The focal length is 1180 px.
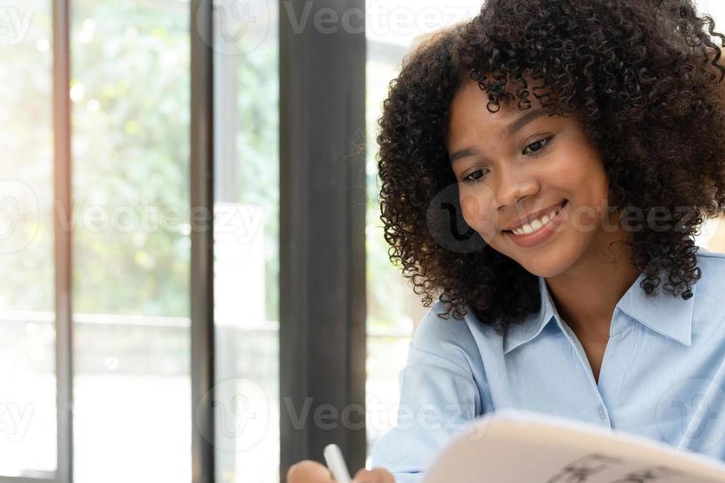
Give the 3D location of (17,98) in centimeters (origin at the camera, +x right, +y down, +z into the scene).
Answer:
(-113, -47, 382)

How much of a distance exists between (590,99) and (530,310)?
266mm

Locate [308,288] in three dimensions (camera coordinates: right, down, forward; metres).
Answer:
(-0.11, 0.10, 2.45)

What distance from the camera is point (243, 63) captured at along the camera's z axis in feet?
9.53

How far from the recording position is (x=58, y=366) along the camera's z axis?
3407 millimetres

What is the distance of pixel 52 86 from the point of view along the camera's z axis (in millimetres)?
3551

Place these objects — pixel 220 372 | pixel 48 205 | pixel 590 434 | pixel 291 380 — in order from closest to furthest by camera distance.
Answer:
pixel 590 434, pixel 291 380, pixel 220 372, pixel 48 205

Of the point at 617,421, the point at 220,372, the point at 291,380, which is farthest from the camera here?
the point at 220,372

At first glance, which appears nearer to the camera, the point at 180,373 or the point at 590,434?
the point at 590,434

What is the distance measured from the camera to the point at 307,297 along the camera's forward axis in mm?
2447

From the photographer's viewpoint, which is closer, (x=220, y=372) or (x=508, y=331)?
(x=508, y=331)

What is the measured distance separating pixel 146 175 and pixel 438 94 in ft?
5.95

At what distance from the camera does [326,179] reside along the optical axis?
248cm

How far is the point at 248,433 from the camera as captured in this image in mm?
2824

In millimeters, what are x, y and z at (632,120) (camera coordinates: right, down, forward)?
(318, -143, 1416)

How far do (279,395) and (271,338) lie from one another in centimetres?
29

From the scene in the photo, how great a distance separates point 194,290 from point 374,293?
1.99 feet

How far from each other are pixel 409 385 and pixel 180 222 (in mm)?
1743

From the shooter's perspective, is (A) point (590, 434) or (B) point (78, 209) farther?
(B) point (78, 209)

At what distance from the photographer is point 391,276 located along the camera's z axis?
8.48 feet

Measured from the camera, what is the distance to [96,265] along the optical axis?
335cm

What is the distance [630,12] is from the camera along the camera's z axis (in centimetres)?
146

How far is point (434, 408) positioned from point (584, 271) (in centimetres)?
25
